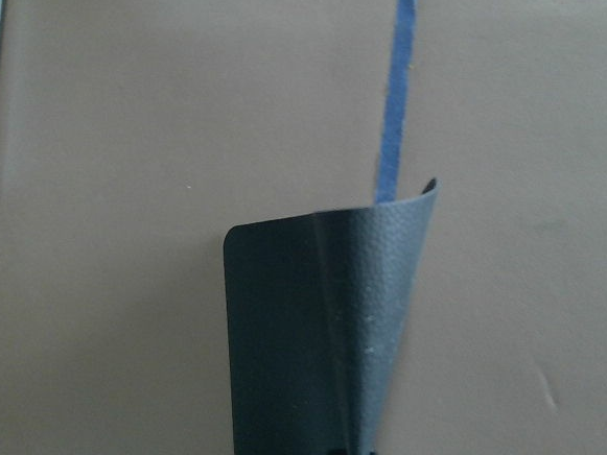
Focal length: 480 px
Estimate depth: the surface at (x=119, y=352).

271 millimetres

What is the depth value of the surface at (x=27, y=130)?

304 millimetres

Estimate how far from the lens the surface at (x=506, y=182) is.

210 millimetres

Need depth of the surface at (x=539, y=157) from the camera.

206 millimetres

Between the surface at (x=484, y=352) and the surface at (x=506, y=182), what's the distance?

75 millimetres

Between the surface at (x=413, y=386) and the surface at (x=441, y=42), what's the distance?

159 millimetres

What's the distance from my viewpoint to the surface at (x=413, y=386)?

218 millimetres

